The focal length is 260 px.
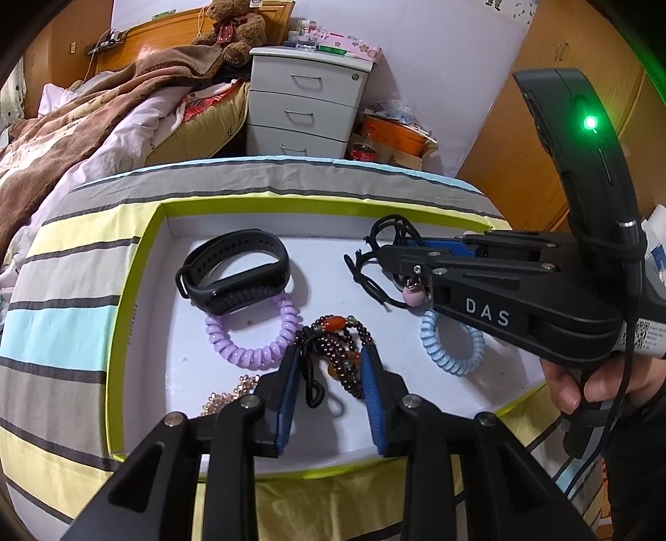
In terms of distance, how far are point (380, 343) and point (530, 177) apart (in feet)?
2.795

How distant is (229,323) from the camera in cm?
13.3

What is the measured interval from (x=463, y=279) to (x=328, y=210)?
107 mm

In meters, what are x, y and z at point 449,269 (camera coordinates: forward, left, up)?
(0.104, -0.053, 0.008)

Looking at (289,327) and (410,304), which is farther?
(410,304)

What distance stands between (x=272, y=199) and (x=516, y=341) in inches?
6.00

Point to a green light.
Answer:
(590,123)

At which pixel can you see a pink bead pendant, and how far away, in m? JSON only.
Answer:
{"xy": [415, 296], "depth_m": 0.158}

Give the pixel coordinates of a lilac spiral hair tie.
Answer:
[249, 337]

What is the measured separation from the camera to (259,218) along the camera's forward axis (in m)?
0.163

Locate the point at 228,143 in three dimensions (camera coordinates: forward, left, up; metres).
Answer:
(0.767, 0.364, 0.514)

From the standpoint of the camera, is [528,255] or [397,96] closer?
[528,255]

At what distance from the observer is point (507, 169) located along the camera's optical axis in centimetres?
72.3

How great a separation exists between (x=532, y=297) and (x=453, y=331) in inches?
4.03

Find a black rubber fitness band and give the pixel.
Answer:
(234,271)

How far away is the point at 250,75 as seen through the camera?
659 millimetres

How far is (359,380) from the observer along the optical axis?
12.3 cm

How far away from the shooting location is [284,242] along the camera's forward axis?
175mm

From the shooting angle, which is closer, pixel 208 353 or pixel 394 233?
pixel 208 353

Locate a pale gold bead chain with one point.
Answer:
(241, 388)

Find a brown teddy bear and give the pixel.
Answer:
(237, 29)

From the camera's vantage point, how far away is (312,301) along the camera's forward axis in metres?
0.154

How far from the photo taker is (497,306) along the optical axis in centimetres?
7.7
